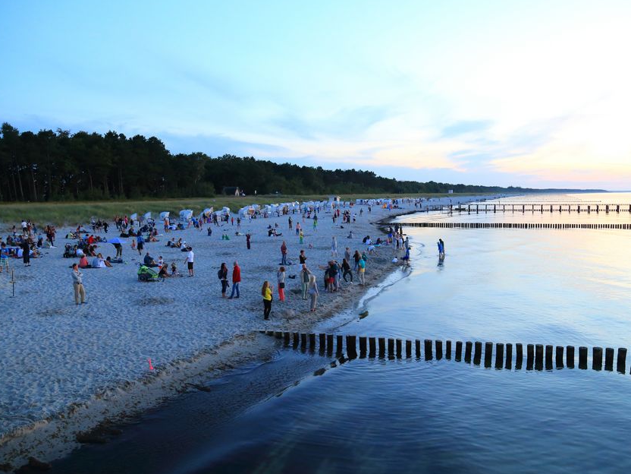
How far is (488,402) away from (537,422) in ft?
4.08

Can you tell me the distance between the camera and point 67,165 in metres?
64.7

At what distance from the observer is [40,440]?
342 inches

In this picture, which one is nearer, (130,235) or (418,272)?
(418,272)

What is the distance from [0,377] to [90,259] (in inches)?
681

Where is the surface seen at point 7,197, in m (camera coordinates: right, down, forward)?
(-43.25, -5.48, 66.53)

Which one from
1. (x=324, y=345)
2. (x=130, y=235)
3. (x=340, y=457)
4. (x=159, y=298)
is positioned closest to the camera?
(x=340, y=457)

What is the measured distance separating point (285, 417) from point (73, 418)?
429 centimetres

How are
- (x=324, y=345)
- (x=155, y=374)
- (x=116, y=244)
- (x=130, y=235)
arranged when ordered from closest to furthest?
(x=155, y=374) < (x=324, y=345) < (x=116, y=244) < (x=130, y=235)

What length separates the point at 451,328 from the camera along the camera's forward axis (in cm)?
1714

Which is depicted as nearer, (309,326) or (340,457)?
(340,457)

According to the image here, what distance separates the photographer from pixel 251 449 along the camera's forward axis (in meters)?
9.11

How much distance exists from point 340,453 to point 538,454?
4056 millimetres

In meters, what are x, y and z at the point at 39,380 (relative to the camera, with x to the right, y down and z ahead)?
(-6.24, 3.24, 10.73)

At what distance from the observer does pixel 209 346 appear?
13499 millimetres

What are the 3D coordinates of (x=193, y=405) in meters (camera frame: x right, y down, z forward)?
(-2.77, 3.82, 10.61)

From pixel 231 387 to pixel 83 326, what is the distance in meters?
6.03

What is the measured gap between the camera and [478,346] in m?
13.7

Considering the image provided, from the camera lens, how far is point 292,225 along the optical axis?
5365cm

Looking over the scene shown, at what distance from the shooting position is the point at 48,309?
16534 mm

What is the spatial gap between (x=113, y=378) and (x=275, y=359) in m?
4.39

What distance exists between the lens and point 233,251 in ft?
107

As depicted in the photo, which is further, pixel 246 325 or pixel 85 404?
pixel 246 325
